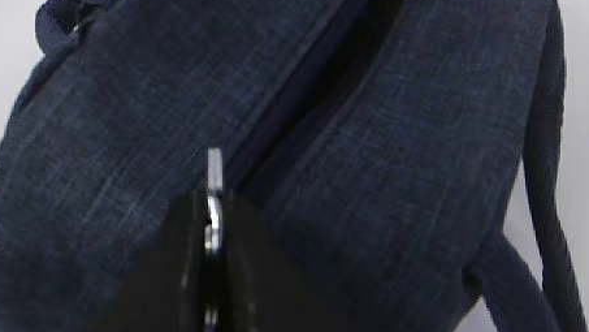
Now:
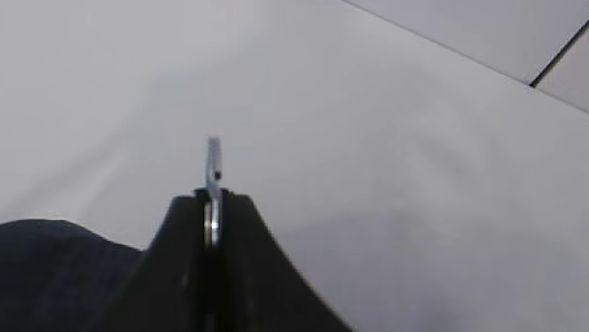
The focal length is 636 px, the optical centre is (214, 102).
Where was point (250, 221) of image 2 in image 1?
on the gripper
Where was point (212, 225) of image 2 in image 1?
on the gripper
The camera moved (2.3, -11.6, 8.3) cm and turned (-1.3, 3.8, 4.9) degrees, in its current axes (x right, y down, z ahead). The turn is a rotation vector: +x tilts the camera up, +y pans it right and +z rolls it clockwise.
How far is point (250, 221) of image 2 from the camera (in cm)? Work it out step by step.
Same point in image 1: it moves with the camera, so can't triangulate
Depth ≈ 10.3 cm
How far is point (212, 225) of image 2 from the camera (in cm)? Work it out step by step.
Same point in image 1: it moves with the camera, so can't triangulate
Depth ≈ 10.3 cm
